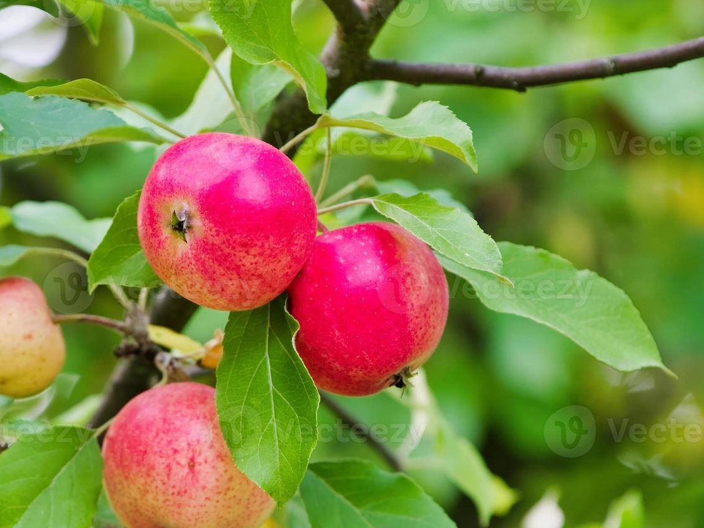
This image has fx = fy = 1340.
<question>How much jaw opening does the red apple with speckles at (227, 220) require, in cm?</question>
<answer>5.6 centimetres</answer>
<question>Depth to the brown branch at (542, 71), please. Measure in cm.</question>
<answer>49.2 centimetres</answer>
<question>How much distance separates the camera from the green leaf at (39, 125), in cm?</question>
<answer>41.7 centimetres</answer>
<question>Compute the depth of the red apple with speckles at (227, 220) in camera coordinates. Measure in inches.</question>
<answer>16.2 inches</answer>
